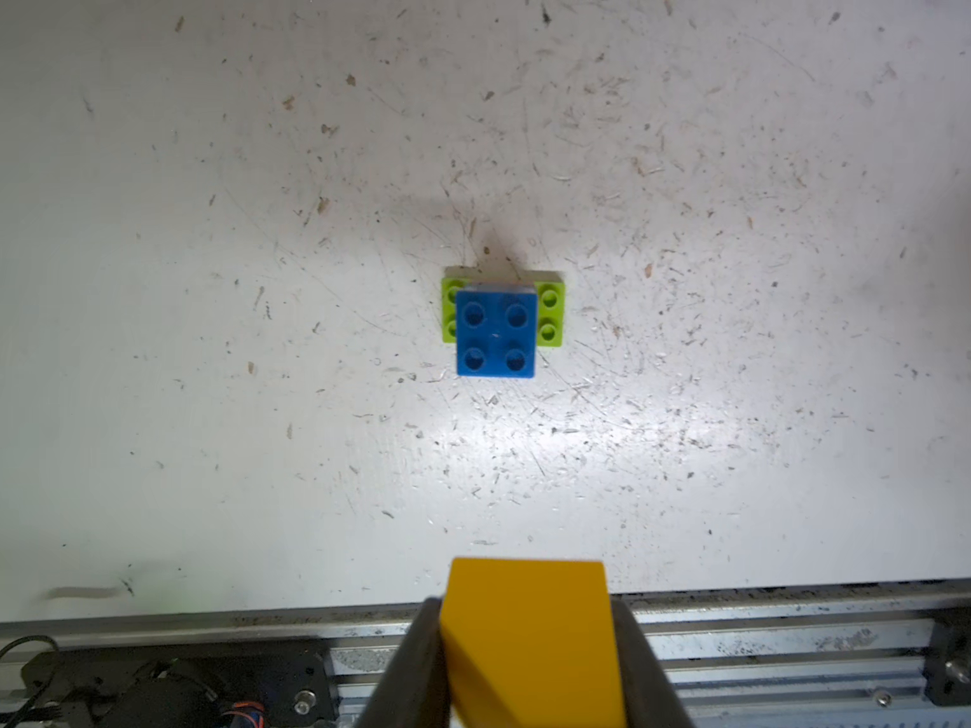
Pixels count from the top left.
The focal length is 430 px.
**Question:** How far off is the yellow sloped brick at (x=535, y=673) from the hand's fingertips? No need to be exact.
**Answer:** 3 centimetres

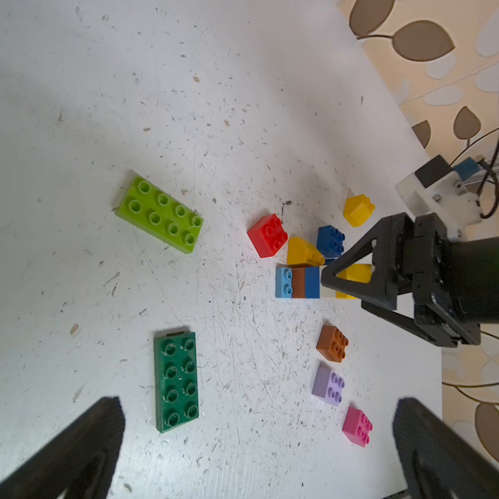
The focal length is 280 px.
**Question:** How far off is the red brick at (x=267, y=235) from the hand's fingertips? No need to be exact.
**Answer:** 20 centimetres

